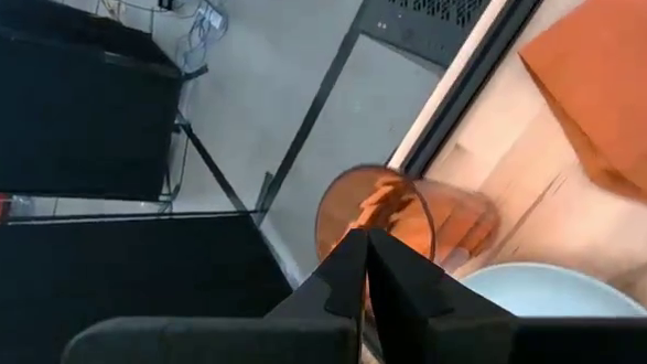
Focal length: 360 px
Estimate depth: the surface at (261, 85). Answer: Roughly 190 centimeters.
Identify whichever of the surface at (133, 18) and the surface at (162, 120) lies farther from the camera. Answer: The surface at (133, 18).
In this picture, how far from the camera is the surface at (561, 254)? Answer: Roughly 28 centimeters.
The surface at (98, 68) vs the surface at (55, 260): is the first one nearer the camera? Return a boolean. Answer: False
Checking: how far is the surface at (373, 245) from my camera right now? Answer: Roughly 9 centimeters.
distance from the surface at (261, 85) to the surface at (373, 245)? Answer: Roughly 191 centimeters.
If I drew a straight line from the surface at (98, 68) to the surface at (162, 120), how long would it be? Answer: Roughly 48 centimeters.
